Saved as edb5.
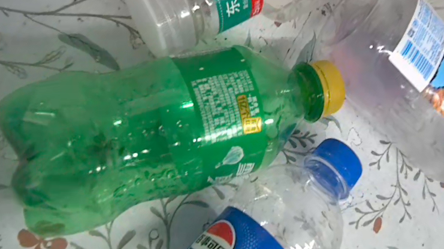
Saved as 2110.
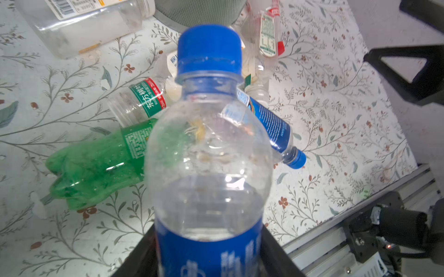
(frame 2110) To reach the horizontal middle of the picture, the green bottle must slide right.
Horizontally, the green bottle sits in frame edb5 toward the left.
